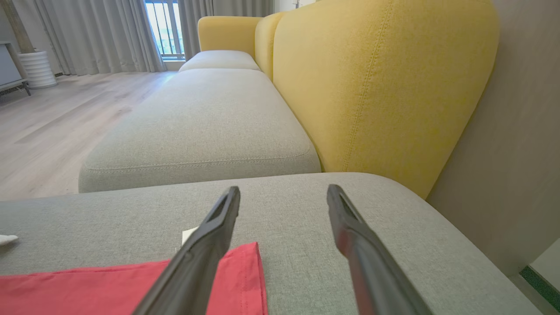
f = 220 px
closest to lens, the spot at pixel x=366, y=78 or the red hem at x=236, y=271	the red hem at x=236, y=271
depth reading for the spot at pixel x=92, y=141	124.5 centimeters
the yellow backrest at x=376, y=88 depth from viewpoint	40.5 centimeters
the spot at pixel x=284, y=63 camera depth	101.6 centimeters
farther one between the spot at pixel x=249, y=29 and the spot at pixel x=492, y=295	the spot at pixel x=249, y=29
